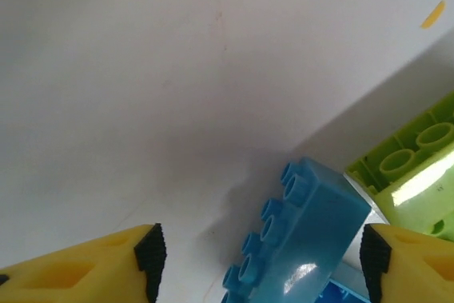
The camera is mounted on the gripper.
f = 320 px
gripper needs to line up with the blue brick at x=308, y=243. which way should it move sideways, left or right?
right

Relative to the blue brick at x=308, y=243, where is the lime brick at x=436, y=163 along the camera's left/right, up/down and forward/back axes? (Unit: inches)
1.5 right / 1.0 up / 0.1 back

